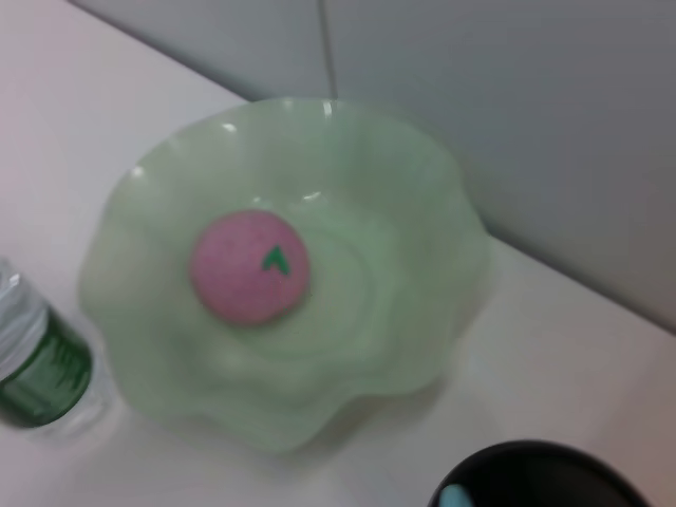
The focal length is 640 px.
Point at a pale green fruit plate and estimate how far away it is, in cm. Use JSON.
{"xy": [367, 187], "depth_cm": 40.3}
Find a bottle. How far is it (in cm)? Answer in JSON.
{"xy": [53, 393], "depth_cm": 31.3}
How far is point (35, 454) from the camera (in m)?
0.35
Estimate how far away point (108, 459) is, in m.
0.34
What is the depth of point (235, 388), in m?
0.34
